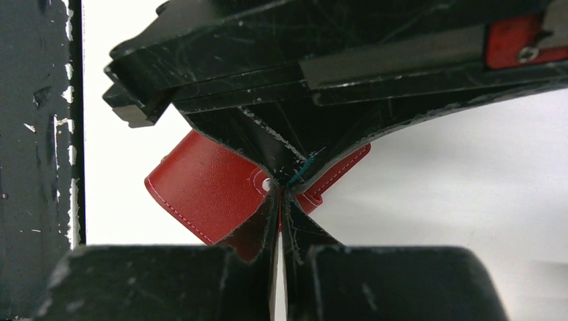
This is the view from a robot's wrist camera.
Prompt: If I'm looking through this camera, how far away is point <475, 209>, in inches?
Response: roughly 7.5 inches

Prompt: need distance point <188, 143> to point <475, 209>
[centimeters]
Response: roughly 18.7 centimeters

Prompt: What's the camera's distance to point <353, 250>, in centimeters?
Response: roughly 3.4 centimeters

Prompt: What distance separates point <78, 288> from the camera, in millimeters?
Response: roughly 31 millimeters

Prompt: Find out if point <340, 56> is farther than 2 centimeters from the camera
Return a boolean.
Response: true

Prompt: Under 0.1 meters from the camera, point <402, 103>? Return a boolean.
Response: true

